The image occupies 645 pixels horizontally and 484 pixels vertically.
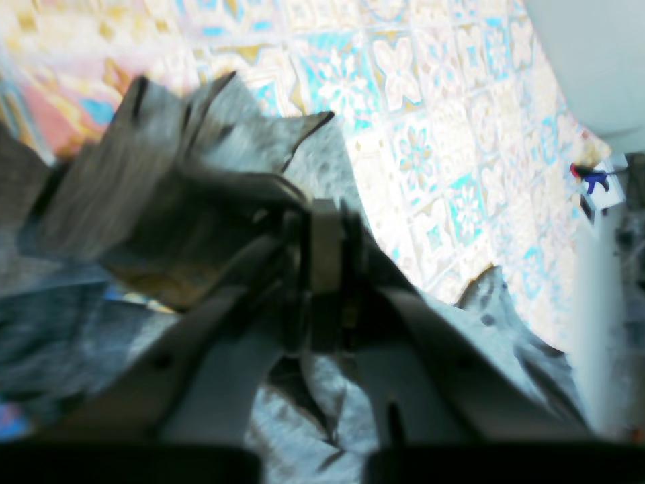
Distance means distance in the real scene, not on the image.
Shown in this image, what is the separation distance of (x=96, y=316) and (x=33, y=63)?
134 millimetres

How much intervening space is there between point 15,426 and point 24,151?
0.424ft

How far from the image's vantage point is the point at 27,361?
16.3 centimetres

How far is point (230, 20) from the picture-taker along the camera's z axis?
0.856 ft

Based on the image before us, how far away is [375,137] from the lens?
0.364 metres

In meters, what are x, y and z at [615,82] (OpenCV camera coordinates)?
(0.558, -0.304, 0.690)

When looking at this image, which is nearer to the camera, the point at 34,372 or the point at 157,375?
the point at 157,375

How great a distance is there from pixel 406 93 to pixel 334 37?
111 millimetres

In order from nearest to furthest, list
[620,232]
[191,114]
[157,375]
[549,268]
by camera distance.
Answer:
[157,375] < [191,114] < [549,268] < [620,232]

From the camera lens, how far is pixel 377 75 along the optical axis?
371mm

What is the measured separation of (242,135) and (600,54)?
736 millimetres

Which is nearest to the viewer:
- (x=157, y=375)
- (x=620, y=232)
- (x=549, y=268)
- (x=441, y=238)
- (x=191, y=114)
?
(x=157, y=375)

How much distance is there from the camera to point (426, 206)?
0.421 meters

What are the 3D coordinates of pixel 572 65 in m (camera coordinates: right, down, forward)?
(0.478, -0.337, 0.695)

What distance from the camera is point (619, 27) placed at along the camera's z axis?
0.601 metres

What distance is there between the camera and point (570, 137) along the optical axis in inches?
31.31

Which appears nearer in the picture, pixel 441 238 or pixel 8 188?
pixel 8 188

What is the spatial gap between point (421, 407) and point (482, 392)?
0.012m

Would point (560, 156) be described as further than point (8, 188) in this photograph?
Yes

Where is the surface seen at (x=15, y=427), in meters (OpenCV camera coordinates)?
(-0.145, 0.087, 0.168)

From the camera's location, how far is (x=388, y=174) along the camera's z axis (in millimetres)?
376

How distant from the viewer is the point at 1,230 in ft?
0.519
